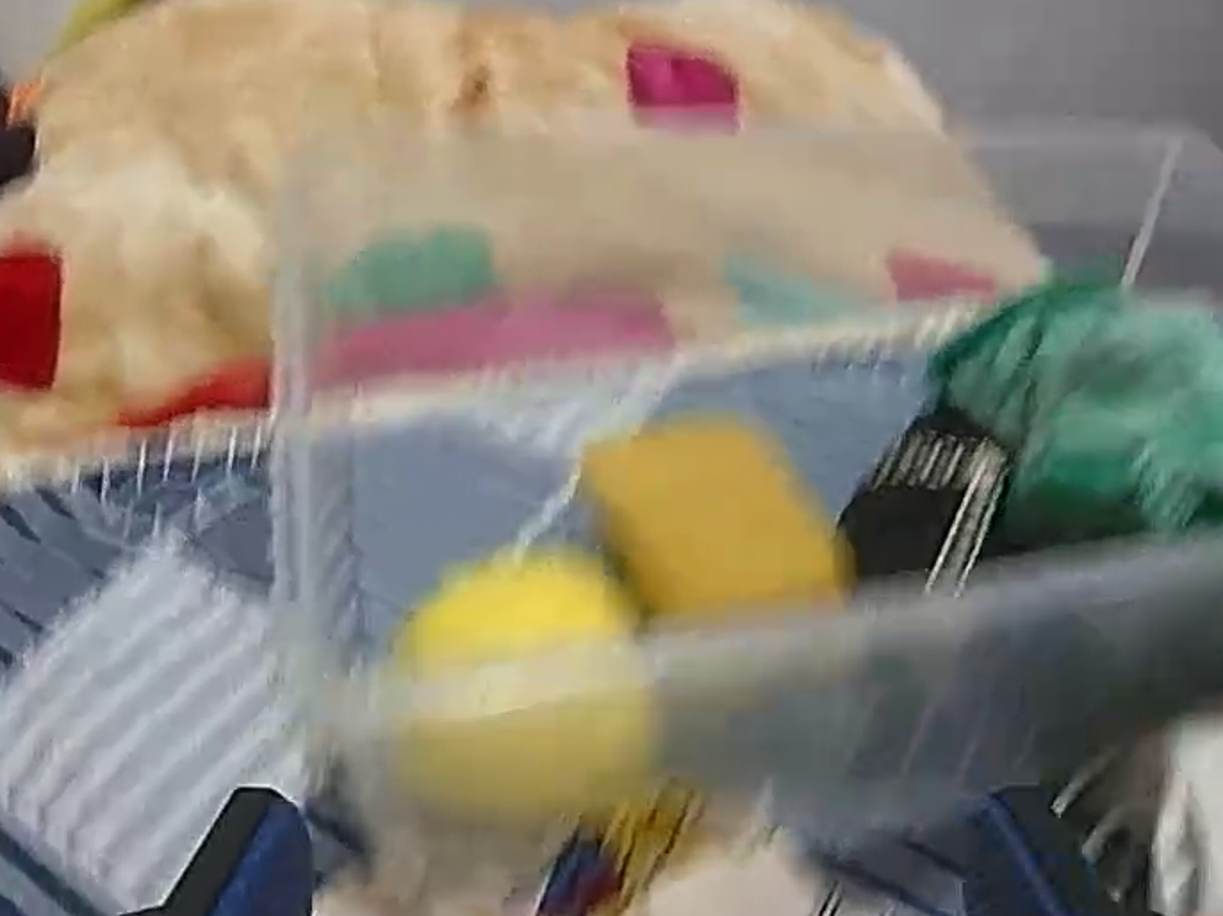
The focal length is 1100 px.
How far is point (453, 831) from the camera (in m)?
0.153
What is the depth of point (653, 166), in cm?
25.4
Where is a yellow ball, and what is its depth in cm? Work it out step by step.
Position in the image: (496, 751)
Opposite edges: (432, 704), (644, 664)
Apparent size = √((644 - 432)² + (704 - 664)²) = 216 px
Physical size ≈ 2.6 cm
Distance = focal length × physical size / apparent size = 1100 × 2.6 / 216 = 13.2 cm
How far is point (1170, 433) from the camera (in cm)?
17.5
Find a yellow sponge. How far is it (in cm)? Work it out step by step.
Position in the image: (705, 508)
Opposite edges: (597, 525), (816, 506)
Apparent size = √((816 - 597)² + (525 - 506)²) = 220 px
Physical size ≈ 4.1 cm
Distance = focal length × physical size / apparent size = 1100 × 4.1 / 220 = 20.5 cm
